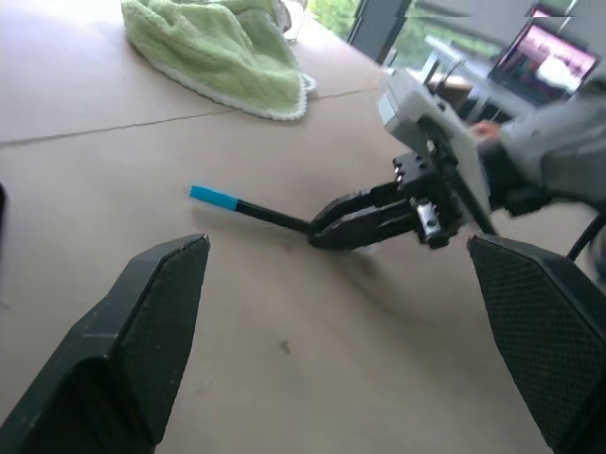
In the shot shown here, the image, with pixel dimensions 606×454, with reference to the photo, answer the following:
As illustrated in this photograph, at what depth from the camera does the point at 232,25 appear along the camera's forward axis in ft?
1.186

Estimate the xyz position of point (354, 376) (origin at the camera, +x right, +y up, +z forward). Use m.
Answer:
(0.027, -0.080, 0.198)

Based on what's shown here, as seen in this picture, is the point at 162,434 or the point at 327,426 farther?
the point at 327,426

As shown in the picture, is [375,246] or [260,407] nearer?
[260,407]

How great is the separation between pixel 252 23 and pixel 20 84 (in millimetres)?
253

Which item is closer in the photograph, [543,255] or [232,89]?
[543,255]

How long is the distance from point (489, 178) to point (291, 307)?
0.153 metres

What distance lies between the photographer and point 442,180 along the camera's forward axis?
8.48 inches

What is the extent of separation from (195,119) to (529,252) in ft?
0.969

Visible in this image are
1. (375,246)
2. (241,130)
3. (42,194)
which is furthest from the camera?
(241,130)

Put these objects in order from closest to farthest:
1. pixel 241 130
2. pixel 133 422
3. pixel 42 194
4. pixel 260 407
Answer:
1. pixel 133 422
2. pixel 260 407
3. pixel 42 194
4. pixel 241 130

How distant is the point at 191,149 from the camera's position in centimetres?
28.5

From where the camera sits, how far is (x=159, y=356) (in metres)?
0.070

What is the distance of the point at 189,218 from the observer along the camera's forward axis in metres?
0.234

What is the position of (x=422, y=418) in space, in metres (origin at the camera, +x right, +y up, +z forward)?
(0.063, -0.101, 0.196)

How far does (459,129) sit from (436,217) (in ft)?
0.175

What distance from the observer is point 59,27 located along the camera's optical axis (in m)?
0.336

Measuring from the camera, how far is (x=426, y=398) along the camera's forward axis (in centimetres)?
20.5

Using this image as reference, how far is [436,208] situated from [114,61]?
306mm

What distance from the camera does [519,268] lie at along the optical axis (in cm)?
7.9

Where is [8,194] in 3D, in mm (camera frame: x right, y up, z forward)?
(-157, 18, 197)

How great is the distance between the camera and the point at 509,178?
0.794ft

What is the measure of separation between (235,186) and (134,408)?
0.220 metres
